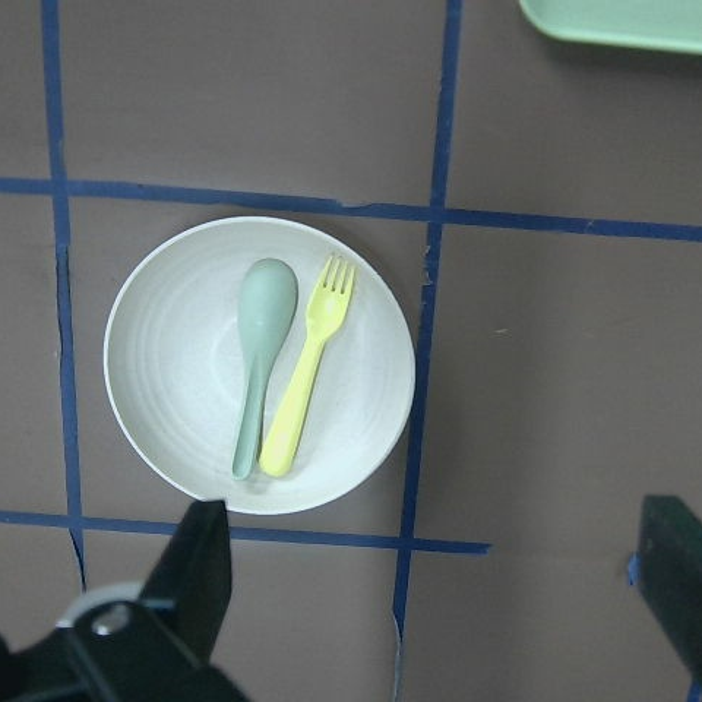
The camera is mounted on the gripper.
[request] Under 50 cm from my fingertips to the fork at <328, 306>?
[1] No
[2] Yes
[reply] [2] Yes
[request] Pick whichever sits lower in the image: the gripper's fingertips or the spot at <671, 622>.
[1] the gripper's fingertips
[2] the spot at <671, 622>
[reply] [2] the spot at <671, 622>
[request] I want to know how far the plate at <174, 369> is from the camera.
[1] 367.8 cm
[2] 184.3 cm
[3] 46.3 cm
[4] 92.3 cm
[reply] [3] 46.3 cm
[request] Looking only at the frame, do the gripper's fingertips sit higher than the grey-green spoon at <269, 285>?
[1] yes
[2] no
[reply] [2] no
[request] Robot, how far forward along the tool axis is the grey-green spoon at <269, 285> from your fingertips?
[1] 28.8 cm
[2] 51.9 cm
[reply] [1] 28.8 cm
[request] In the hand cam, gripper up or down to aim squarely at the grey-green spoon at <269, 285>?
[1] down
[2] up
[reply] [2] up
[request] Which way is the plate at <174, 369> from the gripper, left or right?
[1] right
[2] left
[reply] [2] left
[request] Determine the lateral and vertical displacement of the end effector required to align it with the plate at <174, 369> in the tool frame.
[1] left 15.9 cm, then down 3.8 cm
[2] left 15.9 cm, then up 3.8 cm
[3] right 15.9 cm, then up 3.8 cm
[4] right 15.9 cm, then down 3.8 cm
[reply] [1] left 15.9 cm, then down 3.8 cm
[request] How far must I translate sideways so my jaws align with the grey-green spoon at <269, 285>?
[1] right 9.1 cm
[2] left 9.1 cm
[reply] [2] left 9.1 cm
